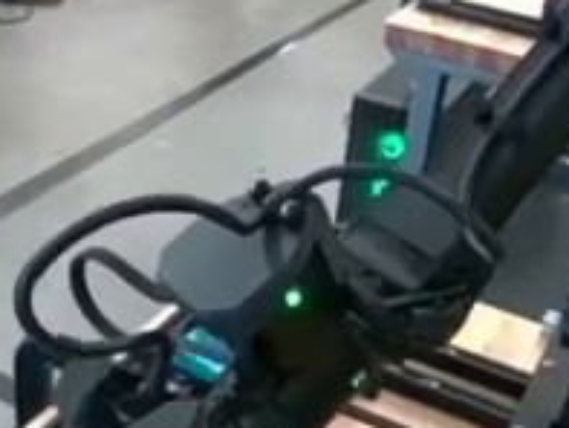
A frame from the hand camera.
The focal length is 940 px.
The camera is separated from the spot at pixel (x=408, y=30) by 181.7 centimetres.
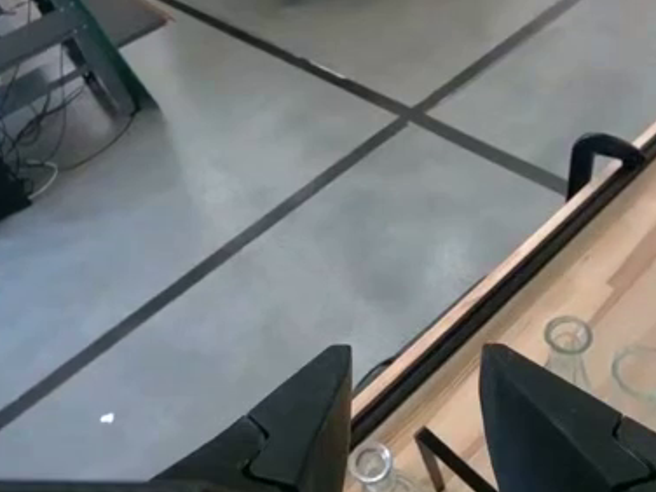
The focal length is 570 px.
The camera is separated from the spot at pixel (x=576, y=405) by 7.5 centimetres.
